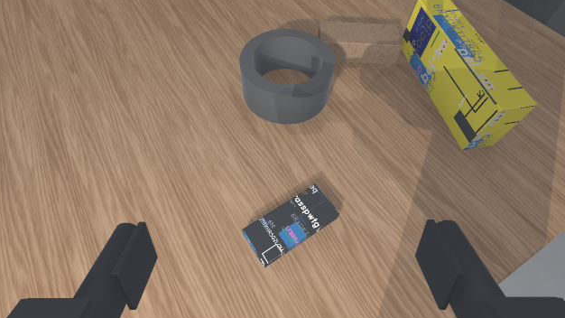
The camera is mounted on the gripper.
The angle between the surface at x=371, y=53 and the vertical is 0 degrees.
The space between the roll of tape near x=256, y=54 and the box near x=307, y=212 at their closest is 8.4 cm.
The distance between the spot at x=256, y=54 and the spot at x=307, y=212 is 18.9 cm.
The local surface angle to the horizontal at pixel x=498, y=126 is 90 degrees.
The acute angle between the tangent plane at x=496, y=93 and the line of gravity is 89 degrees.
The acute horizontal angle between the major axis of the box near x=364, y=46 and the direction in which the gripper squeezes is 4 degrees.
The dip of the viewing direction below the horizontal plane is 59 degrees.
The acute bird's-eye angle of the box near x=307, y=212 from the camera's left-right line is 34 degrees.
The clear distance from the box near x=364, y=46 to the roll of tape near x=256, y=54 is 1.6 cm.
